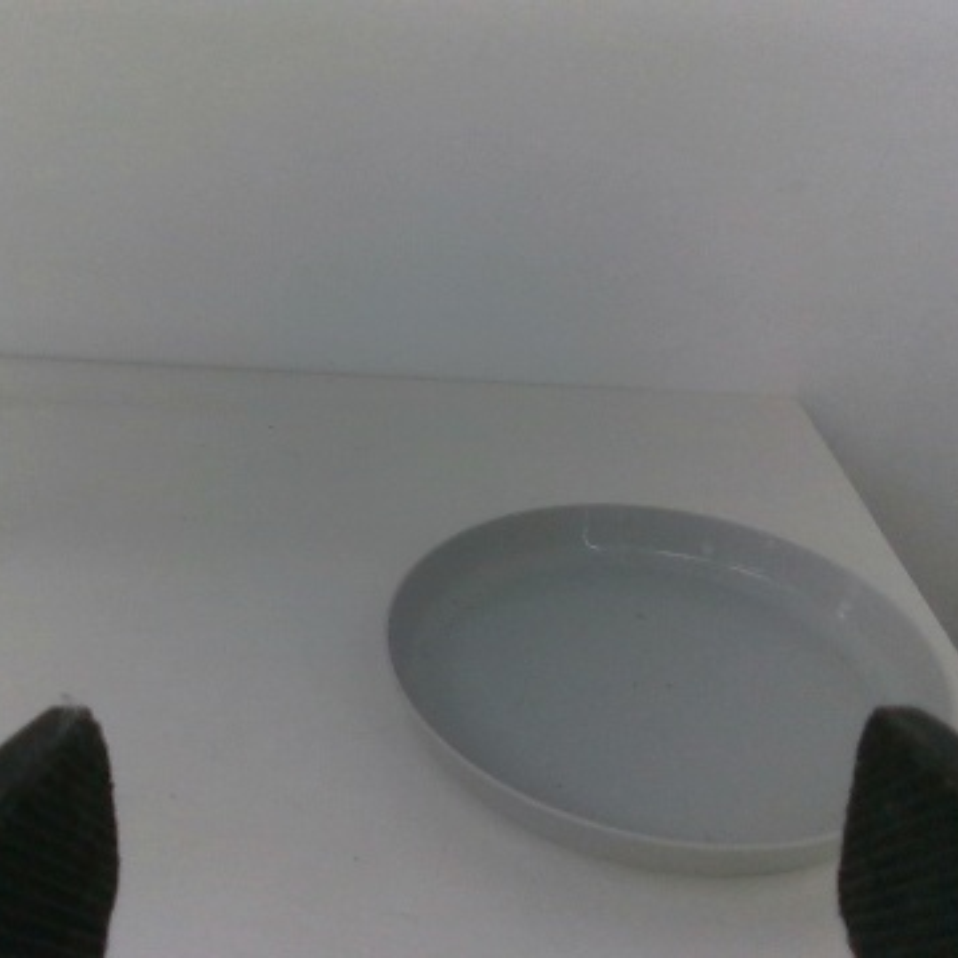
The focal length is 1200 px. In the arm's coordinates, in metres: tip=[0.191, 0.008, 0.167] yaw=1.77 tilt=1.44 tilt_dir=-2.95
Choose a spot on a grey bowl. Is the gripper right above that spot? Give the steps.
Grey bowl: pixel (658, 663)
Where the gripper would land: below the image
Gap right in the image ≈ 0.090 m
Gap up in the image ≈ 0.253 m
Image right, in the arm's axes = (cos(yaw), sin(yaw)) = (cos(1.77), sin(1.77)) = (-0.198, 0.980)
Image up, in the arm's axes = (-sin(yaw), cos(yaw)) = (-0.980, -0.198)
Move = gap right × image right + gap up × image up = 0.090 × (-0.198, 0.980) + 0.253 × (-0.980, -0.198) = (-0.266, 0.038) m
New position = tip + move = (0.191, 0.008) + (-0.266, 0.038) = (-0.075, 0.046) m
Length of the move = √((-0.266)² + 0.038²) = 0.269 m
Lined up (within 0.02 m)? 0.269 ≥ 0.02, so no
